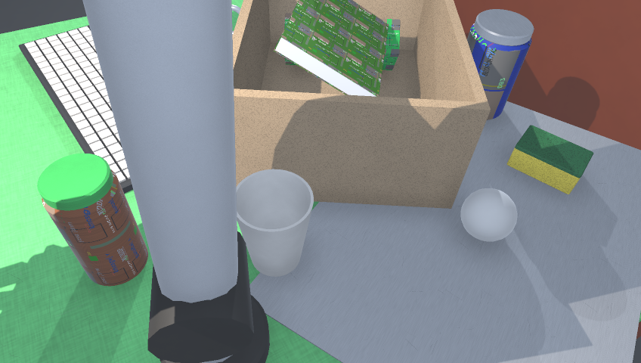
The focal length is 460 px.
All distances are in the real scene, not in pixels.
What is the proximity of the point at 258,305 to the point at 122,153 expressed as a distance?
0.32 meters

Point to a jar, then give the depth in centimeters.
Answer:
(499, 53), 65.5 centimeters

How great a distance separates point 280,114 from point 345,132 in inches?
3.02

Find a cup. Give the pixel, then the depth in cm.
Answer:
[274, 210], 55.0 cm

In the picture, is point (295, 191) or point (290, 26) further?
point (290, 26)

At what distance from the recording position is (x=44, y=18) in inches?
92.88

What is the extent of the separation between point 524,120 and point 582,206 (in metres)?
0.18

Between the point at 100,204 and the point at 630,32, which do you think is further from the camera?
the point at 630,32

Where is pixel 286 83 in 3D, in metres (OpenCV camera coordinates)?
(-0.058, -0.169, 0.794)

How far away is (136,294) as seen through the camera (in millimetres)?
522

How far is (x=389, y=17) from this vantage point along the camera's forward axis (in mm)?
834

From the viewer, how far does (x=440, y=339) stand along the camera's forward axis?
49.9 cm

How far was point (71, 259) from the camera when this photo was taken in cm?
55.0

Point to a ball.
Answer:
(489, 215)

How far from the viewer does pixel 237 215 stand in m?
0.47

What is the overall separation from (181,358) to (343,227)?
27.0 centimetres

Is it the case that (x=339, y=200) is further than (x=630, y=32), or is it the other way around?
(x=630, y=32)

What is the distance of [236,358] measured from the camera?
44.3 centimetres

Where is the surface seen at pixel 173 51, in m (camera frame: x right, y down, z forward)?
(-0.063, -0.055, 0.196)

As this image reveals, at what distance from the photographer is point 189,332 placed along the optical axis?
0.35 meters
